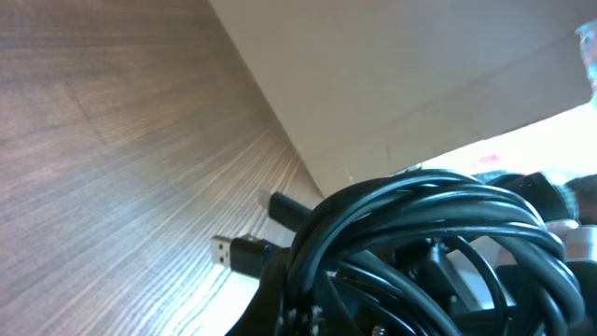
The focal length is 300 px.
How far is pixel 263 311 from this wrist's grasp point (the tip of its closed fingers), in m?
0.03

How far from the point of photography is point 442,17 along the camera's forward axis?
0.64 metres

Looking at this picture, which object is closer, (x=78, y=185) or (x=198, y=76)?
(x=78, y=185)

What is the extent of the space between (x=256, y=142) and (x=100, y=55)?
35.0 cm

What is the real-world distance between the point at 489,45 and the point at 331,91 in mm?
356

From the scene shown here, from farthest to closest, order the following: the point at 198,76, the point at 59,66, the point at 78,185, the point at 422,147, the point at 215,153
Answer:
1. the point at 422,147
2. the point at 198,76
3. the point at 215,153
4. the point at 59,66
5. the point at 78,185

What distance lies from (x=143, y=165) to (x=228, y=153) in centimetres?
19.3

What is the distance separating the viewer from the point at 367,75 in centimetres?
73.3

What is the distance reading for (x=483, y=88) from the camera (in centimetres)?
67.5

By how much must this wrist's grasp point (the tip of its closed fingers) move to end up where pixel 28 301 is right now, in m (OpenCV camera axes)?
(-0.253, 0.091, 0.185)

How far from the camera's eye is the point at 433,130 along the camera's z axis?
2.441 ft

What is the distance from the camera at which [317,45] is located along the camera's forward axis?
73.5cm

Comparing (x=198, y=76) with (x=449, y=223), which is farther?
(x=198, y=76)

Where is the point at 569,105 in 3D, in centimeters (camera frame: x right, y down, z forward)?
(58.2, -13.7, 64.3)

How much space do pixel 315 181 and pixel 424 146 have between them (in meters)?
0.32

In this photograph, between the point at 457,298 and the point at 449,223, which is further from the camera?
the point at 457,298

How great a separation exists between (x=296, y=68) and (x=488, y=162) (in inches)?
79.73

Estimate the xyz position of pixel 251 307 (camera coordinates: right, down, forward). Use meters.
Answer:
(-0.010, 0.030, 0.064)

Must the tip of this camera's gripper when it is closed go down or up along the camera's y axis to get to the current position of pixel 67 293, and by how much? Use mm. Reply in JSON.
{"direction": "down", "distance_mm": 94}

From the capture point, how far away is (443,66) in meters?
0.68

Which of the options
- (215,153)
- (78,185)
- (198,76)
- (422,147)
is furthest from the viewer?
(422,147)

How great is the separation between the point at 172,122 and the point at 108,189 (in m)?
0.17

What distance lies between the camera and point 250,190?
0.62m

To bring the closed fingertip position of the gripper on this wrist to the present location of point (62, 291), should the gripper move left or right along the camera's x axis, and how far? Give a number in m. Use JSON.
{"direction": "left", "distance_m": 0.239}

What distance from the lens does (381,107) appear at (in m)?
0.76

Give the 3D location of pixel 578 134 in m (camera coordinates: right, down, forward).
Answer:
(1.854, -0.224, 1.981)

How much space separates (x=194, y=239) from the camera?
1.519 feet
